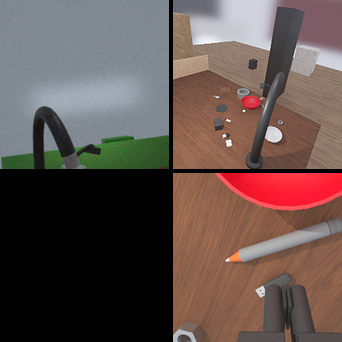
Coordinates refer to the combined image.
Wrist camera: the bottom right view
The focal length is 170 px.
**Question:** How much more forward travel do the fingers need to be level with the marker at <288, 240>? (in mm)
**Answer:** The marker at <288, 240>: 80 millimeters.

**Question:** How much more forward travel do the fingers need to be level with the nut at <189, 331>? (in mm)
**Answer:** The nut at <189, 331>: 53 millimeters.

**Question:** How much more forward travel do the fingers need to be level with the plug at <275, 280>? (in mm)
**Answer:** The plug at <275, 280>: 73 millimeters.

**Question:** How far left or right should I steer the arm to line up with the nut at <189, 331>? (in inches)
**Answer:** Probably 4.7 inches to the left.

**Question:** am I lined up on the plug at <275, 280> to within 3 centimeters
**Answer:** no

